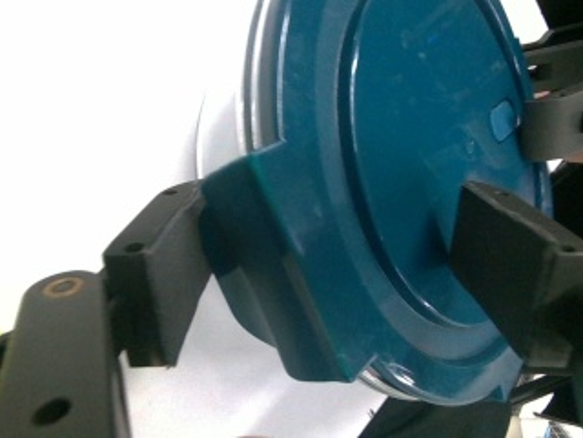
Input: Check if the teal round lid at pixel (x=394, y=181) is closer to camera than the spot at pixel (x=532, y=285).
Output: Nope
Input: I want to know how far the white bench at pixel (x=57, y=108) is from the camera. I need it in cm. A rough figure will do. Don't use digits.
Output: Thirteen centimetres
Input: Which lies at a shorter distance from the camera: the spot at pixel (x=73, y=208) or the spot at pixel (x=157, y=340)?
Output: The spot at pixel (x=157, y=340)
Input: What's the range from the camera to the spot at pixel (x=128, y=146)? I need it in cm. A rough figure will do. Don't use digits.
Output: Fourteen centimetres
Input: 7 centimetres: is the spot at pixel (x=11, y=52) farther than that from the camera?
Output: Yep
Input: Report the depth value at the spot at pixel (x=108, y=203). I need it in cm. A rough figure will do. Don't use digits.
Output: Thirteen centimetres
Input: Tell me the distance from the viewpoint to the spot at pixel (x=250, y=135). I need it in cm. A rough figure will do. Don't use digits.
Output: Nine centimetres
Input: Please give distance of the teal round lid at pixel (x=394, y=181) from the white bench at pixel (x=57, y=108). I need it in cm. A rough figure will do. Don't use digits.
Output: Eleven centimetres
